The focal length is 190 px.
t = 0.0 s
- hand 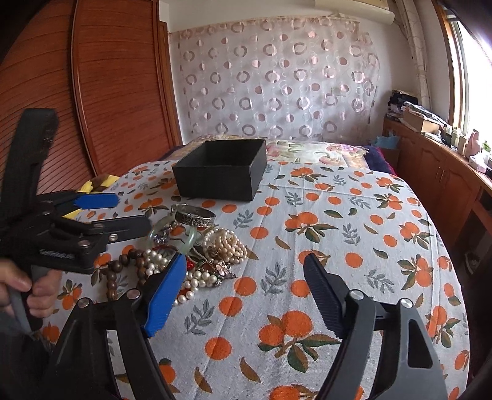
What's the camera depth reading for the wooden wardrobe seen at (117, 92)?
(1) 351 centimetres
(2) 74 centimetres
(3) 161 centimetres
(2) 74 centimetres
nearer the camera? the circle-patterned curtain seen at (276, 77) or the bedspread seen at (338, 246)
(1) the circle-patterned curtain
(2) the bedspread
(2) the bedspread
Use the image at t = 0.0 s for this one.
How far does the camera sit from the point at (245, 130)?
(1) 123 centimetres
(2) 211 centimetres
(2) 211 centimetres
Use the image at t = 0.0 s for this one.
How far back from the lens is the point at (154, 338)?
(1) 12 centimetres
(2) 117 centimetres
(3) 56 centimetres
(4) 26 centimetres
(1) 12 centimetres
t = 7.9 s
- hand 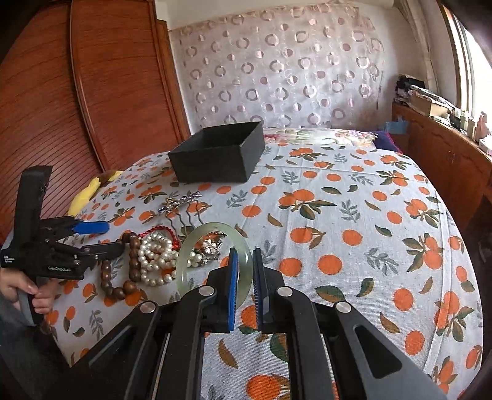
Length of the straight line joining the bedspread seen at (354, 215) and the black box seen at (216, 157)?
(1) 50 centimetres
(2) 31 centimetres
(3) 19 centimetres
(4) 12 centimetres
(3) 19 centimetres
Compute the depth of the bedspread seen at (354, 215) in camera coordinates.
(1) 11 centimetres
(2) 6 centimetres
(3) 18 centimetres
(3) 18 centimetres
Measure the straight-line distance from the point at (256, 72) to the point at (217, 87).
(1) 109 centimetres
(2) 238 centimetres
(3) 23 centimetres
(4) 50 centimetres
(4) 50 centimetres
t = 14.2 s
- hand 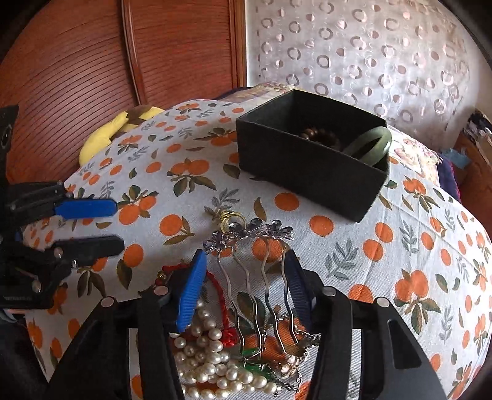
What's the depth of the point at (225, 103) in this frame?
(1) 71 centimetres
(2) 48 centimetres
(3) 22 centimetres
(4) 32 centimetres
(4) 32 centimetres
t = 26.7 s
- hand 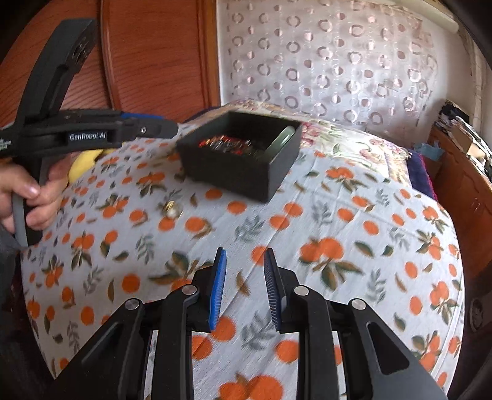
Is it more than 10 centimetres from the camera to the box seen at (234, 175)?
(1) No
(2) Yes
(2) Yes
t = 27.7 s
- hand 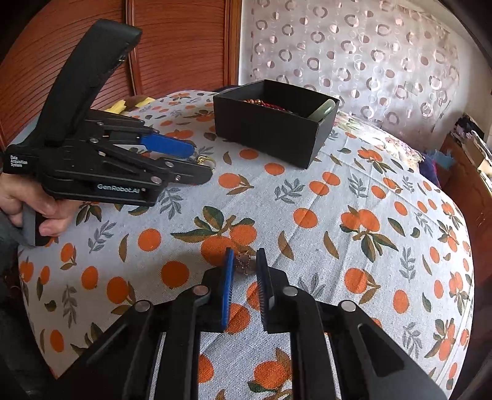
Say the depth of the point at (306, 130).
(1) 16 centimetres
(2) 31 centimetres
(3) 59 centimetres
(1) 16 centimetres
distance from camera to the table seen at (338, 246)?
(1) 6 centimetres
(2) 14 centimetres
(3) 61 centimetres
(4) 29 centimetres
(2) 14 centimetres
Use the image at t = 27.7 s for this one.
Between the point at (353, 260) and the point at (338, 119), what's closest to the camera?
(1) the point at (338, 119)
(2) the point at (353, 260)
(2) the point at (353, 260)
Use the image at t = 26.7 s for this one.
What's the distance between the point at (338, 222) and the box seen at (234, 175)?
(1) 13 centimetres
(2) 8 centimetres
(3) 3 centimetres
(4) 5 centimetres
(1) 13 centimetres
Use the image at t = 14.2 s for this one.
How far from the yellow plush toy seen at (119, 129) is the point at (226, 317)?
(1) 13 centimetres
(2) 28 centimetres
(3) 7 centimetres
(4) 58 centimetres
(4) 58 centimetres
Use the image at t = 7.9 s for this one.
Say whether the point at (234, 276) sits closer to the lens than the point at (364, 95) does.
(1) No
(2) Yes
(2) Yes
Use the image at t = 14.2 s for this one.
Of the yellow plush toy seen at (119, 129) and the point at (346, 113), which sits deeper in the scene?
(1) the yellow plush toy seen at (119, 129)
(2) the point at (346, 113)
(1) the yellow plush toy seen at (119, 129)
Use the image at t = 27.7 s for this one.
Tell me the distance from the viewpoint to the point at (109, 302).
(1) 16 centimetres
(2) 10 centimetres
(2) 10 centimetres
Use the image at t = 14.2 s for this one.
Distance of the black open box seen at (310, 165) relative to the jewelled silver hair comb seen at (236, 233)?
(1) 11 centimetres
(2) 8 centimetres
(2) 8 centimetres
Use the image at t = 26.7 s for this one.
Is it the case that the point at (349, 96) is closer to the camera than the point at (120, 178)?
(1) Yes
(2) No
(2) No
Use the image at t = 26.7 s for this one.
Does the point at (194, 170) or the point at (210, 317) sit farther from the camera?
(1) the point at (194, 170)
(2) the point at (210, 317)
(1) the point at (194, 170)
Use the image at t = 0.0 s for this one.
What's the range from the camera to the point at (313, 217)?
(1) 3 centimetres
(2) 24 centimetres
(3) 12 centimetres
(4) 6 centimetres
(2) 24 centimetres
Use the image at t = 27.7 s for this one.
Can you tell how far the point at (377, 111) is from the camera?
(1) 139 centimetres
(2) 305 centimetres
(1) 139 centimetres
